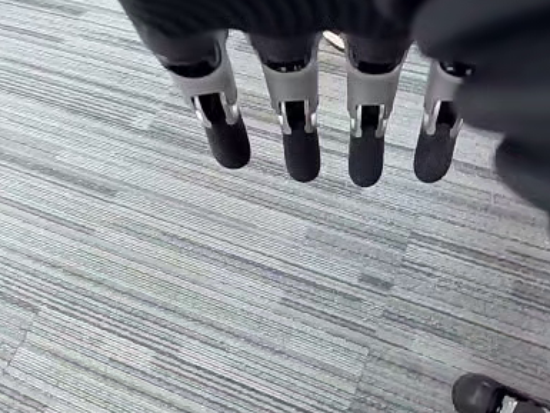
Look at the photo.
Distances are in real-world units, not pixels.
Now find how far point <296, 337> is from point <150, 197>. Answer: They're about 32.7 centimeters apart.
Out of point <163, 372> and point <13, 140>, which one is the farther away? Answer: The more distant is point <13, 140>.
Let me know the depth of point <95, 365>. Answer: Point <95, 365> sits about 62.6 centimeters away.
What's the depth to point <150, 197>? Answer: Estimated at 73.1 centimeters.
Distance of point <239, 292> relative to point <95, 365>? Answer: My estimate is 21.6 centimeters.
Any idea how far point <86, 93> is from point <13, 140>? Answer: Straight line: 14.3 centimeters.
Give the depth of point <296, 337> relative to the camera. Answer: I'd say 57.3 centimeters.
